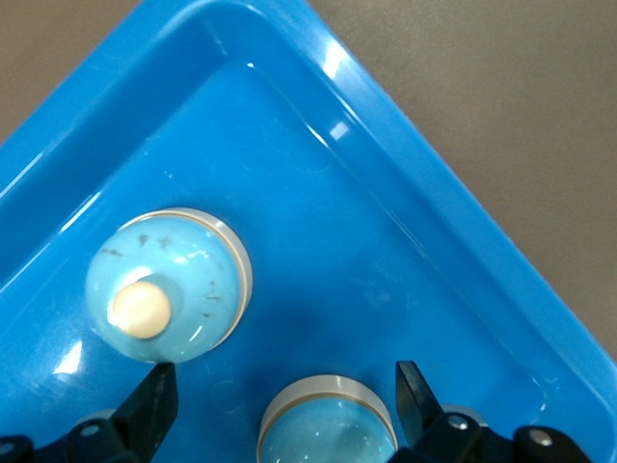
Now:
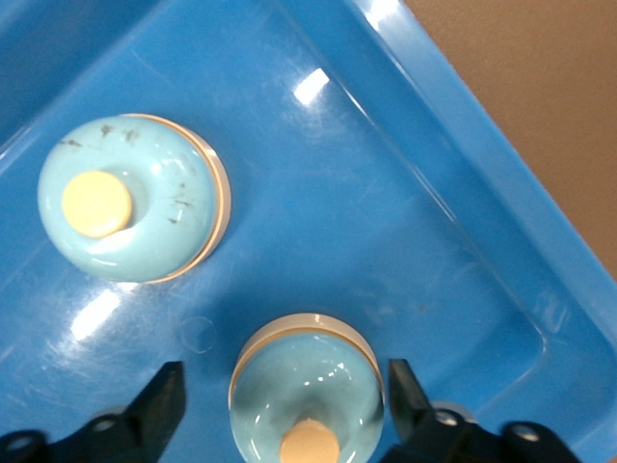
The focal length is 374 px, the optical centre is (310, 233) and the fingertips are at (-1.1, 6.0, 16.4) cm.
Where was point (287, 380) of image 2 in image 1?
[310, 444]
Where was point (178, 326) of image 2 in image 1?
[209, 389]
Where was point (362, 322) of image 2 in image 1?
[378, 381]
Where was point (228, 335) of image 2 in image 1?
[253, 396]
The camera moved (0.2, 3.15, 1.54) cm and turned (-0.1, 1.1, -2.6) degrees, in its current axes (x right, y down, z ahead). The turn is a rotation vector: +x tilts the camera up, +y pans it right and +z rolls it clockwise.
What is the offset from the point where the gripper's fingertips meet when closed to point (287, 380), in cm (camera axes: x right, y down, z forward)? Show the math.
Same point in image 1: (310, 444)
Lens distortion: small
With the camera's turn undone = (310, 444) rotated by (0.1, -1.1, 2.6) degrees = (293, 443)
Shift in y = 443 - 380 = 63 px
Pixels from centre = 443 - 233 = 210 px
Depth = (focal length * move down - pixels from centre * move ahead) / shift = (374 * 3.15 - 210 * 1.54) / 63 = (1178.1 - 323.4) / 63 = 854.7 / 63 = 13.6 cm
Right of the camera = (x - centre x) * depth / focal length = (287 - 310) * 13.6 / 374 = -0.8 cm
Down from the camera = (y - centre y) * depth / focal length = (380 - 233) * 13.6 / 374 = 5.3 cm
From the fingertips = (right, down, depth) - fingertips = (-0.8, 5.3, 13.6) - (-1.1, 6.0, 16.4) = (0.3, -0.7, -2.8) cm
Is that point where the fingertips would close? maybe
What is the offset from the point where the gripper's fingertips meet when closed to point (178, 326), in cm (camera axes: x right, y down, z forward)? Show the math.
Same point in image 1: (209, 389)
Lens distortion: small
With the camera's turn undone = (209, 389) rotated by (0.1, -1.1, 2.6) degrees = (194, 384)
Shift in y = 384 - 326 = 58 px
Pixels from centre = 384 - 233 = 151 px
Depth = (focal length * move down - pixels from centre * move ahead) / shift = (374 * 3.15 - 151 * 1.54) / 58 = (1178.1 - 232.54) / 58 = 945.56 / 58 = 16.3 cm
Right of the camera = (x - centre x) * depth / focal length = (178 - 310) * 16.3 / 374 = -5.8 cm
Down from the camera = (y - centre y) * depth / focal length = (326 - 233) * 16.3 / 374 = 4.1 cm
From the fingertips = (right, down, depth) - fingertips = (-5.8, 4.1, 16.3) - (-1.1, 6.0, 16.4) = (-4.7, -1.9, -0.1) cm
Is that point where the fingertips would close? no
